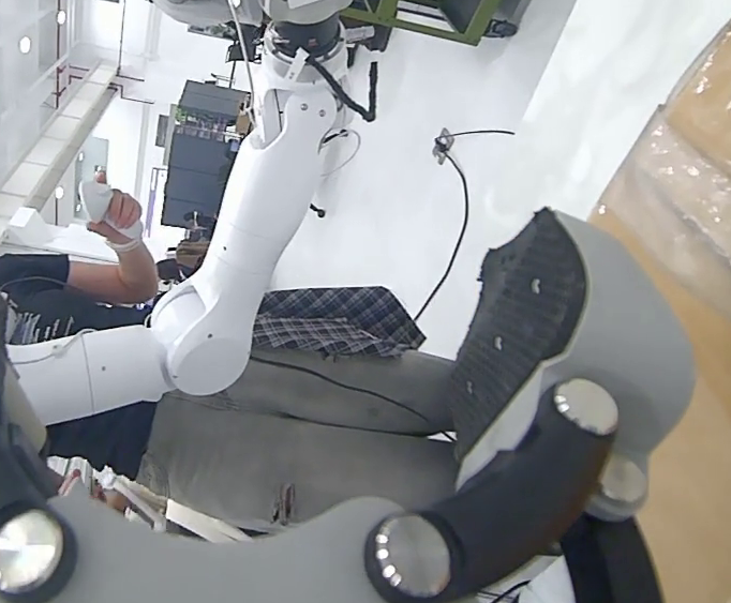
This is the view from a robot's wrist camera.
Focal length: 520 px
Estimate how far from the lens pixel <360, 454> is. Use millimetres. 859 millimetres.
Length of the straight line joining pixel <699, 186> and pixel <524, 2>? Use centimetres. 165.7 centimetres.
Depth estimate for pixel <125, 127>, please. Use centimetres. 547.8 centimetres.
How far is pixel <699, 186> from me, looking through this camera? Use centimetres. 21.3 centimetres.
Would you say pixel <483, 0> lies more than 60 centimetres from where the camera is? Yes.
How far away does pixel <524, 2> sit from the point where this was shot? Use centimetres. 157.1 centimetres.
